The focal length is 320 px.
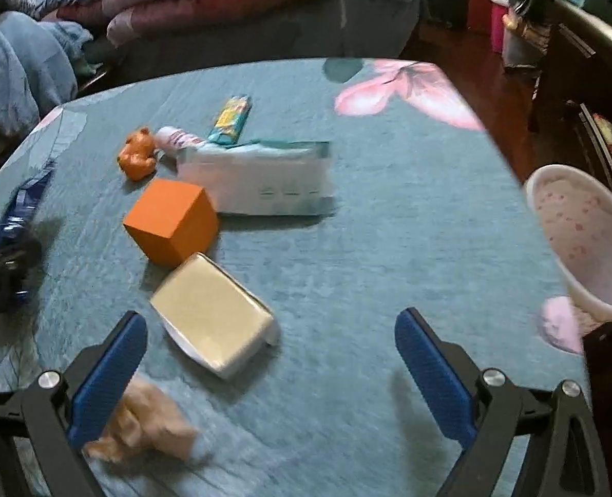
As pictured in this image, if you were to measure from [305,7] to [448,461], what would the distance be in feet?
2.088

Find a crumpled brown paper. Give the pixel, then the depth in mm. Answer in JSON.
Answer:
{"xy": [141, 427], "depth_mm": 88}

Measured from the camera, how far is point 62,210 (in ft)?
0.669

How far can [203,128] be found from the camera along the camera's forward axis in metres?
0.250

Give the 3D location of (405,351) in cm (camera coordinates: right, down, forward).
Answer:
(3.7, 3.9, 10.9)

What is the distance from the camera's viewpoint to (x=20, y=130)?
0.418m

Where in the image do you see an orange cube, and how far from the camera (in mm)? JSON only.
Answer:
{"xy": [172, 222], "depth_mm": 142}

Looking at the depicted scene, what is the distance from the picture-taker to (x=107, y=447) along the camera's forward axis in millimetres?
89

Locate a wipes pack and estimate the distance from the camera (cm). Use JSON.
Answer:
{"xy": [267, 180], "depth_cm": 17.1}

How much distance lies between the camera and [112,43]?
588 millimetres

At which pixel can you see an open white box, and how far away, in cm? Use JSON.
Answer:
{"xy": [213, 319], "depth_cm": 12.8}

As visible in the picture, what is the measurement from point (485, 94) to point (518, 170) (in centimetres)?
59.2

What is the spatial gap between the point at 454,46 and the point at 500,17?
18.16 inches

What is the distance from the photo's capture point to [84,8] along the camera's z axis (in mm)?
562

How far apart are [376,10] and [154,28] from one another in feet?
2.061

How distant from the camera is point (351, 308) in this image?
0.487 feet

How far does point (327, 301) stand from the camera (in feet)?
0.498

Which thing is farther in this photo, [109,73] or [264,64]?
[109,73]

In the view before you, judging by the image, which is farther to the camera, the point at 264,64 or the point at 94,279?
the point at 264,64

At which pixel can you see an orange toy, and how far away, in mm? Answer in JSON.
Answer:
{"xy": [138, 152], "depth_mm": 208}

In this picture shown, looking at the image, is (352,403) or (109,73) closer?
(352,403)

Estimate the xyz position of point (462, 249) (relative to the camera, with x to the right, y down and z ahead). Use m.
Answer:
(0.088, 0.002, 0.163)

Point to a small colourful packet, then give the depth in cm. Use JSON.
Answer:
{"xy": [233, 119], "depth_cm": 23.6}
